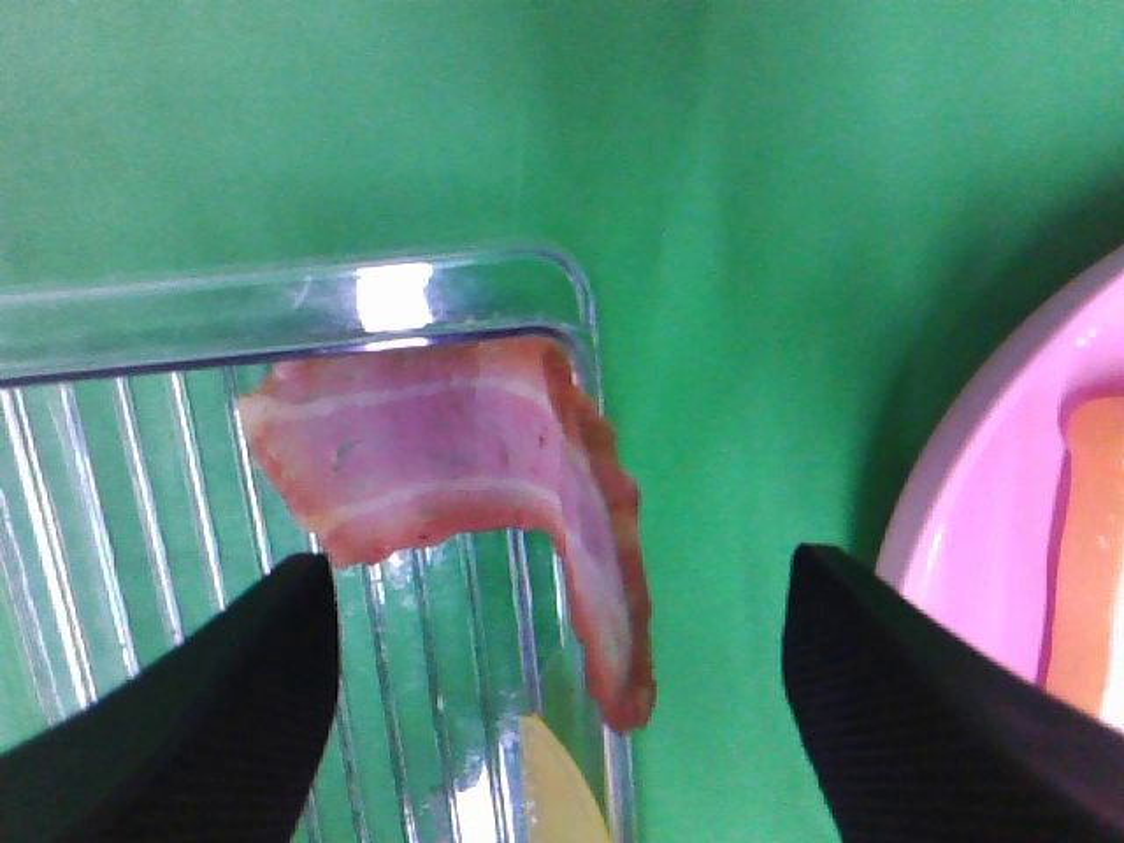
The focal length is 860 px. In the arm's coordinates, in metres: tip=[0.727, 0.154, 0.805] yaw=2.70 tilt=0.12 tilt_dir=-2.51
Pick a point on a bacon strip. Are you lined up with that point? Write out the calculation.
Bacon strip: pixel (396, 448)
Where the gripper would land: (536, 462)
Error right in the image ≈ -0.029 m
Error up in the image ≈ 0.002 m
Image right, in the arm's axes = (cos(yaw), sin(yaw)) = (cos(2.70), sin(2.70)) = (-0.904, 0.427)
Image up, in the arm's axes = (-sin(yaw), cos(yaw)) = (-0.427, -0.904)
Move = error right * image right + error up * image up = -0.029 * (-0.904, 0.427) + 0.002 * (-0.427, -0.904) = (0.025, -0.014) m
Goal = tip + move = (0.727, 0.154) + (0.025, -0.014) = (0.752, 0.140) m
Length of the move = sqrt(0.025^2 + (-0.014)^2) = 0.029 m
Lined up (within 0.02 m)? 0.029 >= 0.02, so no
